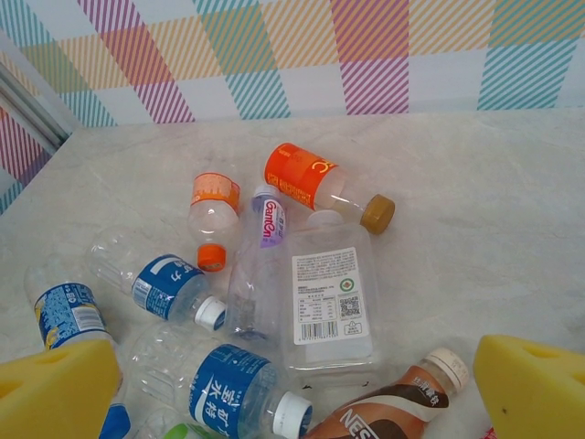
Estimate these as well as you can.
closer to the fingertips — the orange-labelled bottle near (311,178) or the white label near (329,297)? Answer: white label
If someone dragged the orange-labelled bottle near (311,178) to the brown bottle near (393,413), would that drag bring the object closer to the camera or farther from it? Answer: closer
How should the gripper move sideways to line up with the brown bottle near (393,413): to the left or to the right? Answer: right
